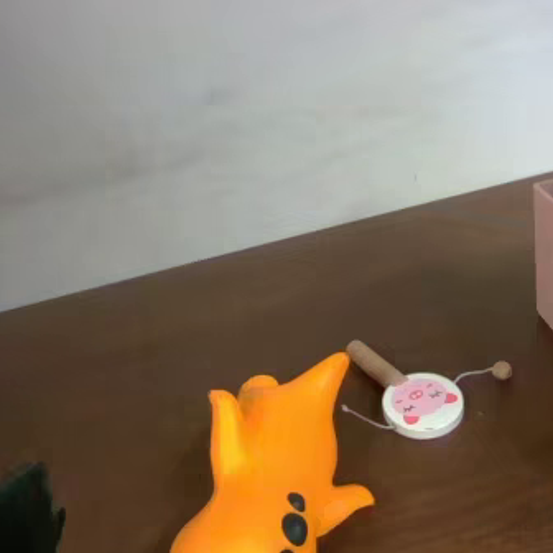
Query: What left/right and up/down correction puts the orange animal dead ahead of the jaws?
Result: Left: 29 mm, then down: 109 mm.
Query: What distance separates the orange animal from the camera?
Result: 211 mm.
